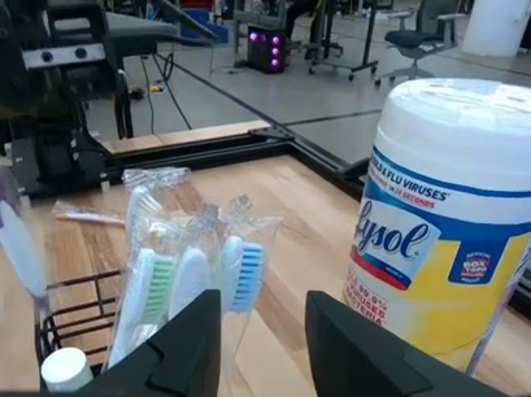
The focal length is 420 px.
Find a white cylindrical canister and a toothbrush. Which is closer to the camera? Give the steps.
White cylindrical canister: pixel (481, 142), depth ≈ 20.5 cm
Toothbrush: pixel (239, 274), depth ≈ 15.6 cm
Compare the depths: 15.6 < 20.5
Answer: toothbrush
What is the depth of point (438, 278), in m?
0.246
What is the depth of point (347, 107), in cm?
388.8
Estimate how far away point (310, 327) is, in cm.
9.8
